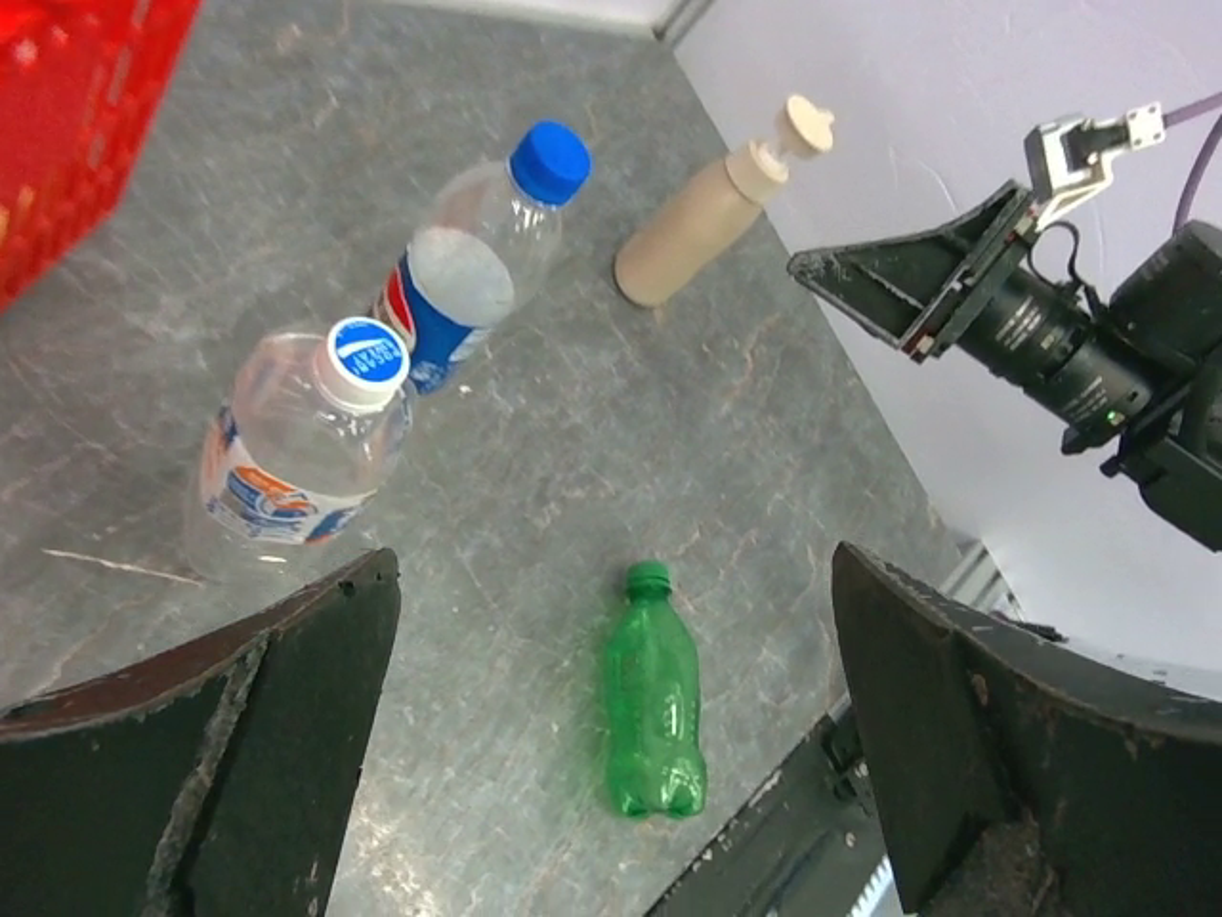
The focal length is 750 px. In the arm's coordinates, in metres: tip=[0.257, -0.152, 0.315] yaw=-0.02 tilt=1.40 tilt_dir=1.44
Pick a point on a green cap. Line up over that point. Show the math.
Green cap: pixel (646, 574)
Spot straight below the gripper: (278, 746)
Error right in the picture ≈ 0.207 m
Error up in the picture ≈ 0.125 m
Picture right, in the arm's axes = (cos(yaw), sin(yaw)) = (cos(-0.02), sin(-0.02)) = (1.000, -0.020)
Picture up, in the arm's axes = (-sin(yaw), cos(yaw)) = (0.020, 1.000)
Move = error right · picture right + error up · picture up = 0.207 · (1.000, -0.020) + 0.125 · (0.020, 1.000) = (0.209, 0.121) m
New position = tip + move = (0.257, -0.152) + (0.209, 0.121) = (0.466, -0.031) m
Length of the move = √(0.209² + 0.121²) = 0.241 m
Lined up already (within 0.02 m)? 0.241 ≥ 0.02, so no
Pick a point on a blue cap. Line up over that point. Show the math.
Blue cap: pixel (548, 163)
Spot straight below the gripper: (278, 746)
Error right in the picture ≈ 0.013 m
Error up in the picture ≈ 0.194 m
Picture right, in the arm's axes = (cos(yaw), sin(yaw)) = (cos(-0.02), sin(-0.02)) = (1.000, -0.020)
Picture up, in the arm's axes = (-sin(yaw), cos(yaw)) = (0.020, 1.000)
Move = error right · picture right + error up · picture up = 0.013 · (1.000, -0.020) + 0.194 · (0.020, 1.000) = (0.017, 0.194) m
New position = tip + move = (0.257, -0.152) + (0.017, 0.194) = (0.274, 0.042) m
Length of the move = √(0.017² + 0.194²) = 0.195 m
Lined up already (within 0.02 m)? 0.195 ≥ 0.02, so no
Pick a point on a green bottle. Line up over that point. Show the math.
Green bottle: pixel (655, 765)
Spot straight below the gripper: (278, 746)
Error right in the picture ≈ 0.202 m
Error up in the picture ≈ 0.002 m
Picture right, in the arm's axes = (cos(yaw), sin(yaw)) = (cos(-0.02), sin(-0.02)) = (1.000, -0.020)
Picture up, in the arm's axes = (-sin(yaw), cos(yaw)) = (0.020, 1.000)
Move = error right · picture right + error up · picture up = 0.202 · (1.000, -0.020) + 0.002 · (0.020, 1.000) = (0.202, -0.002) m
New position = tip + move = (0.257, -0.152) + (0.202, -0.002) = (0.459, -0.154) m
Length of the move = √(0.202² + (-0.002)²) = 0.202 m
Lined up already (within 0.02 m)? 0.202 ≥ 0.02, so no
